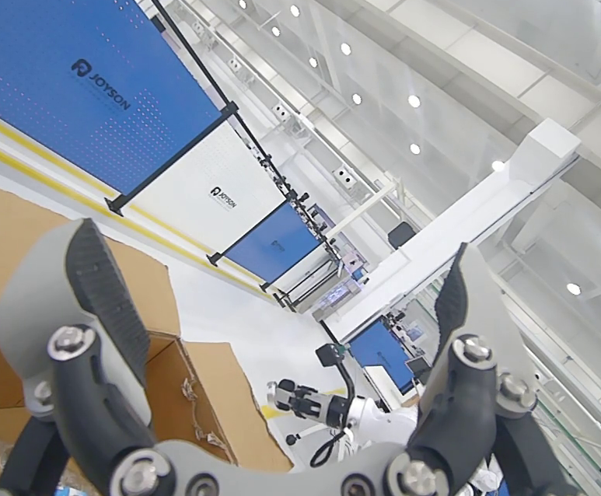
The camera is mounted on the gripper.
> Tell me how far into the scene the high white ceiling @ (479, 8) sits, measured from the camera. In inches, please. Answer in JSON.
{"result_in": 295.8}
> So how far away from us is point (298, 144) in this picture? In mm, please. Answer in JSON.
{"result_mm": 10544}
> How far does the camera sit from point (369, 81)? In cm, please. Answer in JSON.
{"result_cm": 1012.2}
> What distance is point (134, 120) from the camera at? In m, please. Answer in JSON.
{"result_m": 2.260}
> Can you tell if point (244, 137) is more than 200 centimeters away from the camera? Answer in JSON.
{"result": true}
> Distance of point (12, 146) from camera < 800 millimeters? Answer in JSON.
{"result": false}
